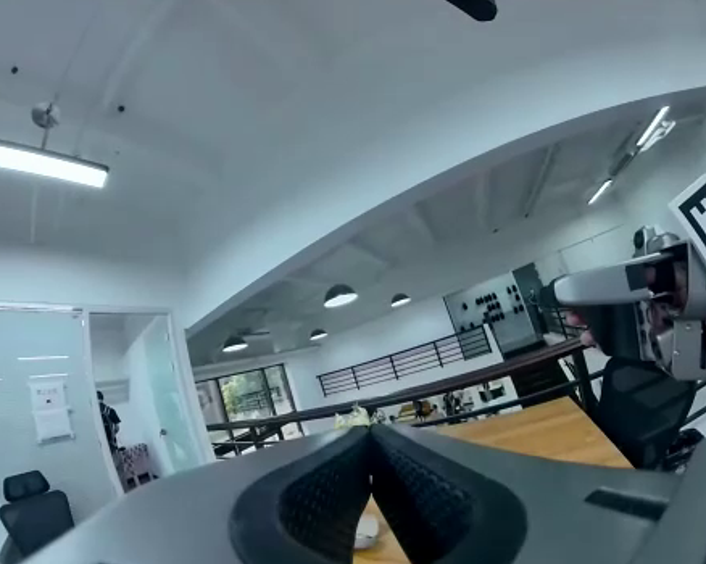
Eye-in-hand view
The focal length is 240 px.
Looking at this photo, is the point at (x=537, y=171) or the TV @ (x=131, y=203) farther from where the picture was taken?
I can't spot any TV.
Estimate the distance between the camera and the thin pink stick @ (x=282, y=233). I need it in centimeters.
I can't see the thin pink stick here.
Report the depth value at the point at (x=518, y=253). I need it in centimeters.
It's about 621 centimeters away.
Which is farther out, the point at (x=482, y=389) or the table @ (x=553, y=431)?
The point at (x=482, y=389) is more distant.
